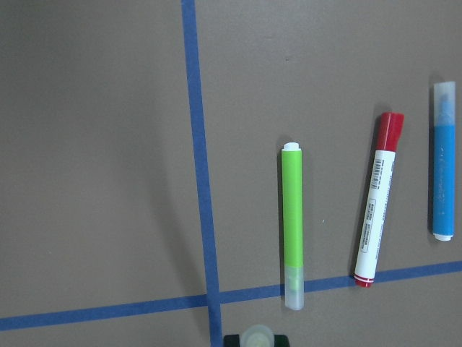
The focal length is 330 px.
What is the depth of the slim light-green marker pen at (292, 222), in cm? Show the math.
Actual span ≈ 13.5 cm
Edge pixels: (291, 142), (294, 309)
Span in pixels = √((294 − 291)² + (309 − 142)²) = 167 px
Distance from the camera = focal length × actual span / span in pixels = 330 × 13.5 / 167 = 26.7 cm
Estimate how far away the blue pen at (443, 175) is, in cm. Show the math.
Actual span ≈ 13.2 cm
Edge pixels: (443, 240), (445, 82)
Span in pixels = √((445 − 443)² + (240 − 82)²) = 158 px
Distance from the camera = focal length × actual span / span in pixels = 330 × 13.2 / 158 = 27.6 cm
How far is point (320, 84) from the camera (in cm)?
26.9
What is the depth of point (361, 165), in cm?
28.1
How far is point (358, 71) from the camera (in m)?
0.27
